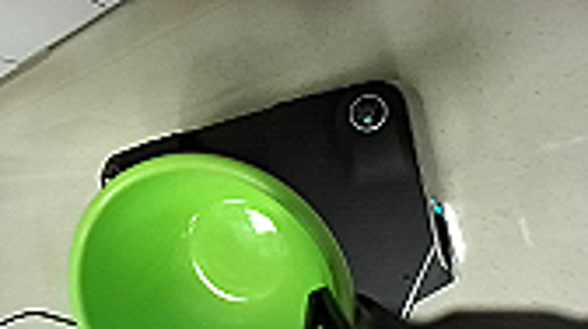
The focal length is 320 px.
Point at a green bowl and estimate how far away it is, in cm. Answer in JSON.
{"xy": [204, 250], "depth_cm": 17.6}
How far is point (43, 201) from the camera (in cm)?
125.5
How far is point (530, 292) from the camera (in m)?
0.62
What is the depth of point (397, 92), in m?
0.44
